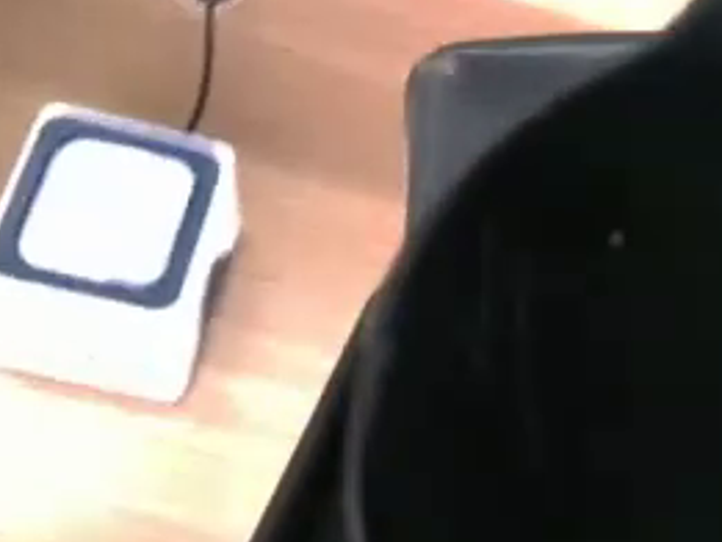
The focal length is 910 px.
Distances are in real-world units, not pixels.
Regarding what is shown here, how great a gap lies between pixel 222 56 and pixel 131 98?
0.063m

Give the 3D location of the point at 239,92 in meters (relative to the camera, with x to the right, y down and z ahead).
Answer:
(-0.070, -0.107, 0.576)

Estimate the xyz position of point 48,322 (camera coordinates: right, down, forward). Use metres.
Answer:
(-0.138, 0.024, 0.430)

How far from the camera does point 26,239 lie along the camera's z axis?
433 millimetres

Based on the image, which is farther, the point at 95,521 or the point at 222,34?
the point at 222,34

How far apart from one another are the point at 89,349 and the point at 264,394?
0.088 m

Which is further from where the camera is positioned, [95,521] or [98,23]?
[98,23]

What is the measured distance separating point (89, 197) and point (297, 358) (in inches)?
5.04

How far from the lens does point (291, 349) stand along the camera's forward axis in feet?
1.609

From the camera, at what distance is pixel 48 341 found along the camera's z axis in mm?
436

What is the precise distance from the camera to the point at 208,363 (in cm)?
47.9

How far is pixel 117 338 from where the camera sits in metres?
0.433

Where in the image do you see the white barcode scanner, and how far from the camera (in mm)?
(109, 250), 438 mm

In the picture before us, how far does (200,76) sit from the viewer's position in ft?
1.891

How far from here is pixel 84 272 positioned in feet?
1.412

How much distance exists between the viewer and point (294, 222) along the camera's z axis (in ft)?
1.743

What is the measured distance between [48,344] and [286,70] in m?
0.240
